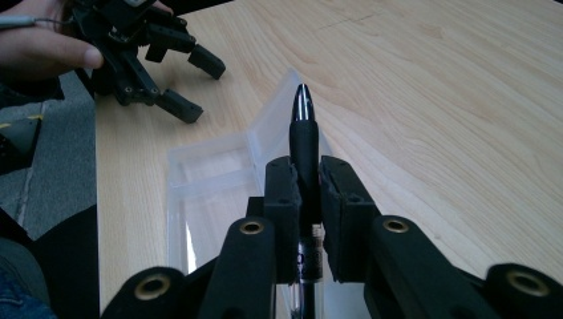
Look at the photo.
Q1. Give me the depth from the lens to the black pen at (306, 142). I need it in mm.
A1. 105 millimetres.

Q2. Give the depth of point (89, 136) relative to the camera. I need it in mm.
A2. Estimated at 1231 millimetres.

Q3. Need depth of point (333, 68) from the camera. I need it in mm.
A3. I'd estimate 333 millimetres.

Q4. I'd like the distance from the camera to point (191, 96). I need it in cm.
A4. 32.5 centimetres from the camera.

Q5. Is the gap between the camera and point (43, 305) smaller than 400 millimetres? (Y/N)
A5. Y

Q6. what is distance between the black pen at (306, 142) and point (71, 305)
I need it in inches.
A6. That's roughly 11.3 inches.

